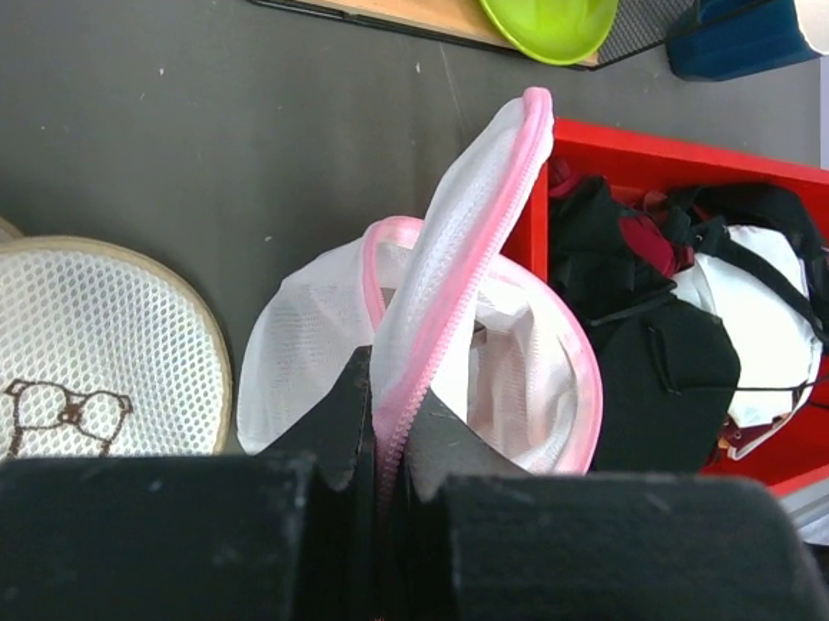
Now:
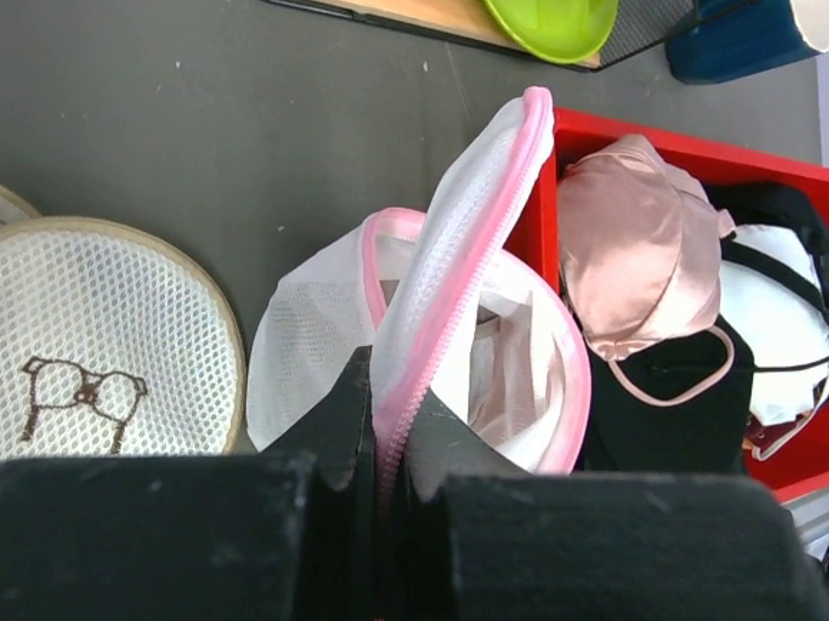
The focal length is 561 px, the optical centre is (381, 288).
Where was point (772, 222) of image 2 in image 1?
[764, 225]
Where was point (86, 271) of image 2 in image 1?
[68, 290]
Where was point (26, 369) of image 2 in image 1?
[9, 392]
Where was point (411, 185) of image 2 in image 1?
[403, 189]
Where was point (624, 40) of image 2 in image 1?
[623, 39]
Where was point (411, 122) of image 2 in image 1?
[403, 126]
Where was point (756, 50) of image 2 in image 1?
[757, 51]
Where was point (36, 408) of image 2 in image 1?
[20, 430]
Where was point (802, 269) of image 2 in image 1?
[790, 273]
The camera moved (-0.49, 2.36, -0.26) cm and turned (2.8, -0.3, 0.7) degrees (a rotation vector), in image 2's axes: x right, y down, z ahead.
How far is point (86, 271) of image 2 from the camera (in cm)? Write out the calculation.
Match in image 1: (68, 290)
Lens distortion: small
With the camera's turn undone = (68, 290) rotated by (-2.8, 0.3, -0.7) degrees = (72, 321)
Shift in y = 321 − 271 = 50 px
Pixels from centre = 321 − 288 = 33 px
Depth = (focal length × move down − pixels from centre × move ahead) ÷ shift = (561 × 2.36 − 33 × (-0.26)) ÷ 50 = (1323.96 − (-8.58)) ÷ 50 = 1332.54 ÷ 50 = 26.7 cm
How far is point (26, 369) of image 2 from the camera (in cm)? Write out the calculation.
Match in image 1: (9, 392)
Lens distortion: small
With the camera's turn undone = (9, 392) rotated by (-2.8, 0.3, -0.7) degrees = (11, 425)
Shift in y = 425 − 369 = 56 px
Pixels from centre = 425 − 288 = 137 px
Depth = (focal length × move down − pixels from centre × move ahead) ÷ shift = (561 × 2.36 − 137 × (-0.26)) ÷ 56 = (1323.96 − (-35.62)) ÷ 56 = 1359.58 ÷ 56 = 24.3 cm
